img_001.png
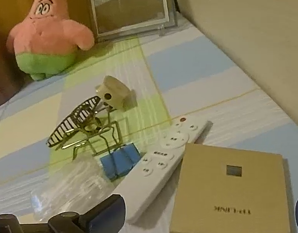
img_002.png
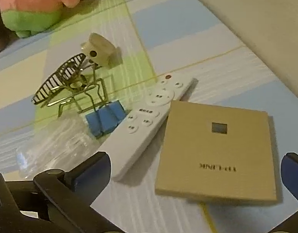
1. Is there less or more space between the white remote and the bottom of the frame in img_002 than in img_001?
more
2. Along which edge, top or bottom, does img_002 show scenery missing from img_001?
bottom
